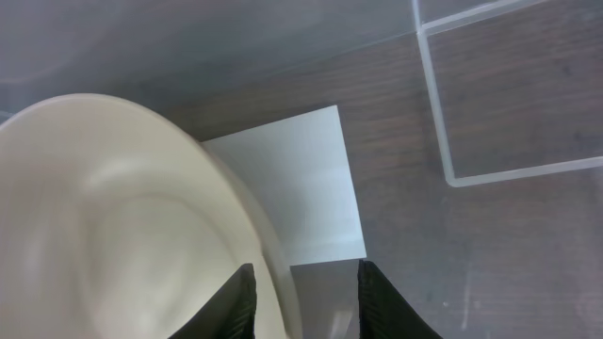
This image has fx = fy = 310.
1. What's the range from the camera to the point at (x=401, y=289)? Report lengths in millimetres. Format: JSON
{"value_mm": 136}
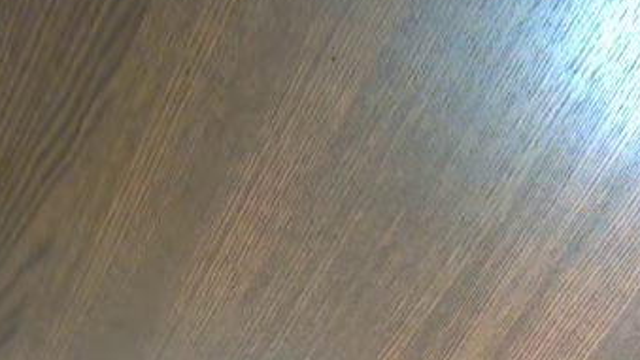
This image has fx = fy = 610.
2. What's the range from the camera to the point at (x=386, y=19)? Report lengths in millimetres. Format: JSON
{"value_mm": 274}
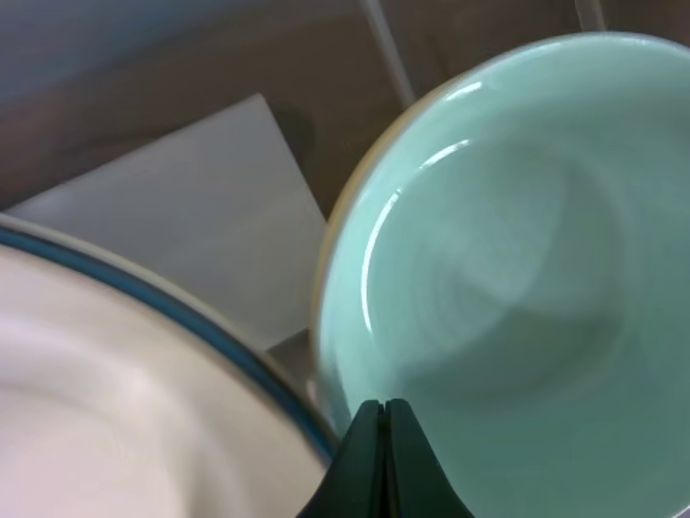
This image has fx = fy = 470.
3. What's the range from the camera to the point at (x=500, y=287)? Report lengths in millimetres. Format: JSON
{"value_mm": 144}
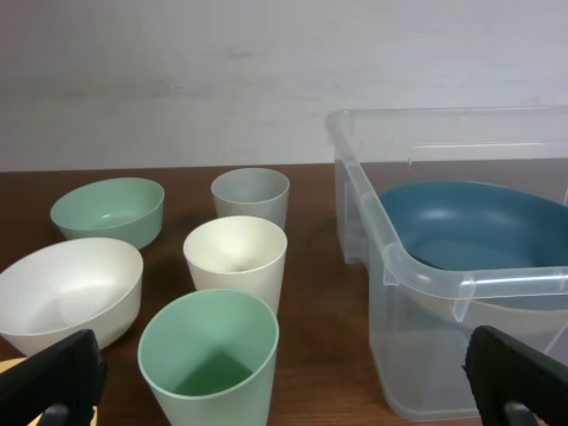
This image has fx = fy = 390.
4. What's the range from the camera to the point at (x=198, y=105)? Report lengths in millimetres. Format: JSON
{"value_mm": 578}
